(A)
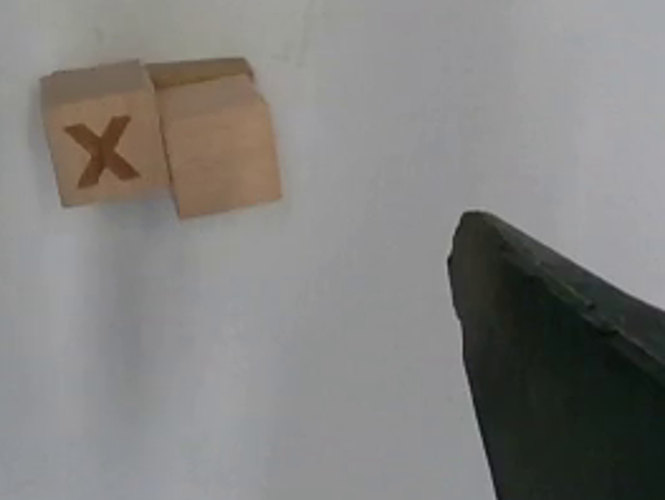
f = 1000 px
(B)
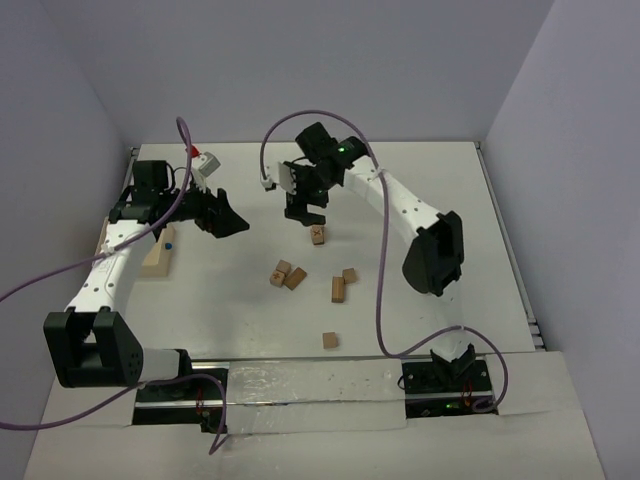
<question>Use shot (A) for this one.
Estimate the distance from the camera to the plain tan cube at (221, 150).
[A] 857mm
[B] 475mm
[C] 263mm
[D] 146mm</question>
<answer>C</answer>
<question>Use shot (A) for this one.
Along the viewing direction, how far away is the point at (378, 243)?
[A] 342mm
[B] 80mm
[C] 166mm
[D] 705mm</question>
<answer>A</answer>
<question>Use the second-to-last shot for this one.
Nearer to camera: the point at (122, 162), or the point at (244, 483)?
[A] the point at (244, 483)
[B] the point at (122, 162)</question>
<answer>B</answer>
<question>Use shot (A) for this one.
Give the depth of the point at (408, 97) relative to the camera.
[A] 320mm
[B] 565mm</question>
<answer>A</answer>
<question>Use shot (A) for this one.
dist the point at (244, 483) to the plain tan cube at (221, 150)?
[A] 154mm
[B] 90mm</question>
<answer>A</answer>
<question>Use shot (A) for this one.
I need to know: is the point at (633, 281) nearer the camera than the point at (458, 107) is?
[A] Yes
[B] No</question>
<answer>B</answer>
